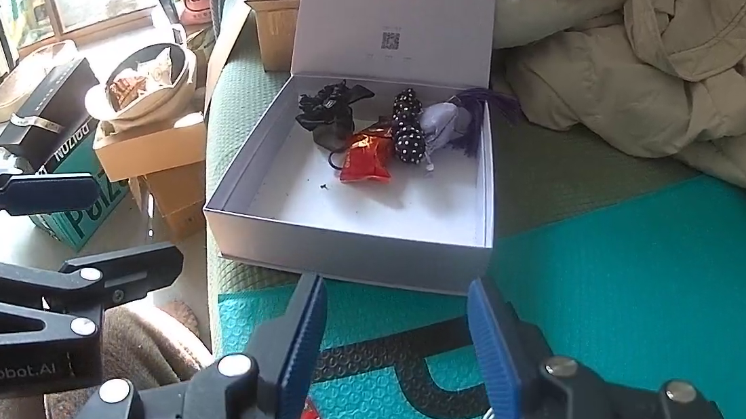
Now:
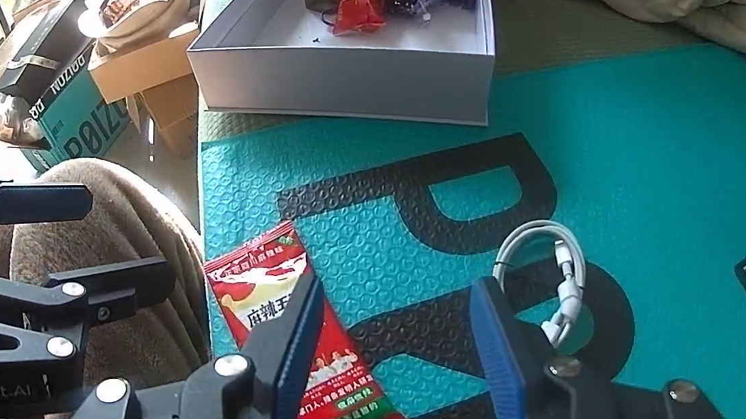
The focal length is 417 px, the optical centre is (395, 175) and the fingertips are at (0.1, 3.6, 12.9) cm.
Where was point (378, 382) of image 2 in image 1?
out of view
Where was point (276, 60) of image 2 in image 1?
[287, 231]
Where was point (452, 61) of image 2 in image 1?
[450, 249]
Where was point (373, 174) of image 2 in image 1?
[376, 345]
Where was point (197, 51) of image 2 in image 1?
[212, 210]
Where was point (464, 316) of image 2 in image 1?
out of view
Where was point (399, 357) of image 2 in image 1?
out of view
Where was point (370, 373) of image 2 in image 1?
out of view
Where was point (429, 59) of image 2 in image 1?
[429, 246]
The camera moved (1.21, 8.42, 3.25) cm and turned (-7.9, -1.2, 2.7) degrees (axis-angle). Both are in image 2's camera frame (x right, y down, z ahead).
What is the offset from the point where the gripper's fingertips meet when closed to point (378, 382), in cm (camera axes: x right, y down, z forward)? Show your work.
Same point in image 1: out of view, so can't triangulate
Depth ≈ 18.7 cm
Right of the camera ≈ -0.8 cm
Down from the camera ≈ 10.2 cm
Offset = (right, down, depth) - fingertips = (-0.8, 10.2, 18.7) - (0.1, 3.6, 12.9) = (-0.9, 6.6, 5.8) cm
If I closed now, would that point be between the fingertips? no
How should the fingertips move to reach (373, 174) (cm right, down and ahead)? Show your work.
Same point in image 1: (376, 345)
Lens distortion: too large to triangulate
Depth ≈ 27.0 cm
Right of the camera = (x - centre x) × depth / focal length = (373 - 395) × 27.0 / 417 = -1.4 cm
Down from the camera = (y - centre y) × depth / focal length = (174 - 175) × 27.0 / 417 = -0.1 cm
Offset = (right, down, depth) - fingertips = (-1.4, -0.1, 27.0) - (0.1, 3.6, 12.9) = (-1.5, -3.7, 14.1) cm
If I closed now, would that point be between the fingertips? no
